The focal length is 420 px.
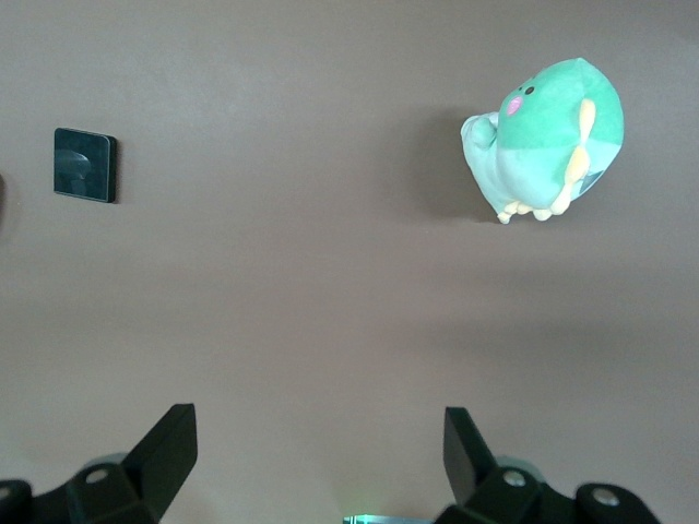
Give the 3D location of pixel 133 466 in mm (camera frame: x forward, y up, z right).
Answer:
(112, -54, -58)

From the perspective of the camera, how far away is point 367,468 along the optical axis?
0.623 metres

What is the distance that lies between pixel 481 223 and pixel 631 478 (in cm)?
43.7

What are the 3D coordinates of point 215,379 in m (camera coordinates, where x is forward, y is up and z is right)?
(0.606, -0.166, -0.196)

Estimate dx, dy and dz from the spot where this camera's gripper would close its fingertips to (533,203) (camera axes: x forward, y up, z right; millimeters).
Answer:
(243, 118, 186)

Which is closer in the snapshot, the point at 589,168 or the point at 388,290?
the point at 589,168

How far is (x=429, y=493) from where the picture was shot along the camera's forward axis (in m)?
0.628

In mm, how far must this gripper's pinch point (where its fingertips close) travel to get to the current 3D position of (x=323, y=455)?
512

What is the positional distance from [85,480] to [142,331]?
0.544 m

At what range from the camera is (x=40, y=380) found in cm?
62.0

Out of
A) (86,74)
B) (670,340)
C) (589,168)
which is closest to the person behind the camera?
(589,168)

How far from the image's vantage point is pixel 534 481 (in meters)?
0.102

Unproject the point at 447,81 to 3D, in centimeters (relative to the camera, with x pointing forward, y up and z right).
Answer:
(50.5, 21.9, 11.4)

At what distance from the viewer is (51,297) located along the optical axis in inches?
23.23

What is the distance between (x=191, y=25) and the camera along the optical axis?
19.83 inches

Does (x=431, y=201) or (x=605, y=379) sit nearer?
(x=431, y=201)

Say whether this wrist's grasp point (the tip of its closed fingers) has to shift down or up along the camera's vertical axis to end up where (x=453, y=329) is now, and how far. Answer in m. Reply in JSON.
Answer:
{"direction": "down", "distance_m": 0.029}

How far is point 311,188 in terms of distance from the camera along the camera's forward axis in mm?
541

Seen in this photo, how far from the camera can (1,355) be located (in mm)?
614

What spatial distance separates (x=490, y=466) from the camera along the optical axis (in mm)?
114

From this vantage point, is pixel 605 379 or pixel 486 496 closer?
pixel 486 496

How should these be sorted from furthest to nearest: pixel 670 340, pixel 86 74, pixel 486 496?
1. pixel 670 340
2. pixel 86 74
3. pixel 486 496

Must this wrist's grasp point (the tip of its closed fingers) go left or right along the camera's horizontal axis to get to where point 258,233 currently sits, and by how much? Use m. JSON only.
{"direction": "left", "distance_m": 0.113}

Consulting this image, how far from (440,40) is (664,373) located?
52.6 cm

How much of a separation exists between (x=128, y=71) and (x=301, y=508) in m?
0.658

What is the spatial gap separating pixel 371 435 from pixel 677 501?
17.71 inches

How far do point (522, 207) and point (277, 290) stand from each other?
323mm
